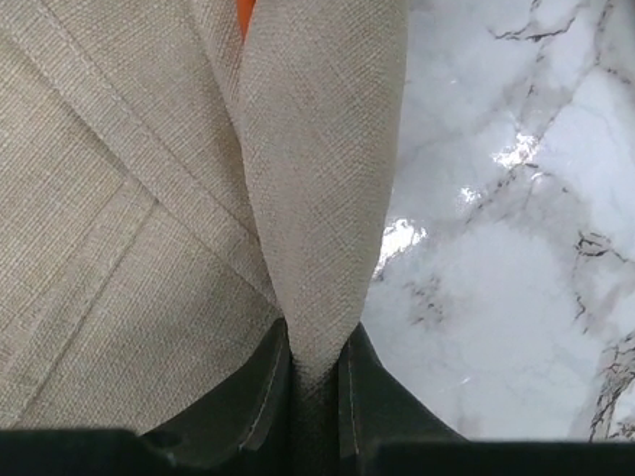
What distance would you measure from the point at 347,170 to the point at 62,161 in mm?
73

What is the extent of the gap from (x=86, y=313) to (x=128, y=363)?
0.017 m

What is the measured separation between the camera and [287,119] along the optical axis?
12.0cm

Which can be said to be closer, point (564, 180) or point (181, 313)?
point (181, 313)

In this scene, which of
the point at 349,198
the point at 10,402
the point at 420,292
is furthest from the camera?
the point at 420,292

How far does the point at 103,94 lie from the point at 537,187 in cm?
12.7

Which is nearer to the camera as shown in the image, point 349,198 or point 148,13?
point 349,198

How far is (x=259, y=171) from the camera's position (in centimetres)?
12.7

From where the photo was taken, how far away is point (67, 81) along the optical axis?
139mm

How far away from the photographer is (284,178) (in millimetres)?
122

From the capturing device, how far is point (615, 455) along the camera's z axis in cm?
3.2

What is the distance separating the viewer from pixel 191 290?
0.151m

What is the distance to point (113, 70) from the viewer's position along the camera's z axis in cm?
14.2

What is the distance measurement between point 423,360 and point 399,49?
0.093 metres

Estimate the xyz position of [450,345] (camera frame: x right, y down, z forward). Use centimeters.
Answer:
(4.1, 3.3, 17.2)

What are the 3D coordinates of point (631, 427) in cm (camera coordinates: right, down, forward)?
(11.2, 6.8, 19.3)

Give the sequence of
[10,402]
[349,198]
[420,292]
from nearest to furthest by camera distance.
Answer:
[349,198] → [10,402] → [420,292]

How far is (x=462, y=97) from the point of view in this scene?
0.166 metres

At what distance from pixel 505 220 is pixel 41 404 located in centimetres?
14.0

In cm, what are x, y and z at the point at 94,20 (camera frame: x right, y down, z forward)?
(-5.3, -5.2, 14.0)

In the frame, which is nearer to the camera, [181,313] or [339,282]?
[339,282]

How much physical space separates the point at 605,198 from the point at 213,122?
0.417 ft

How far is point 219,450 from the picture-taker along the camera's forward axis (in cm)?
6.9
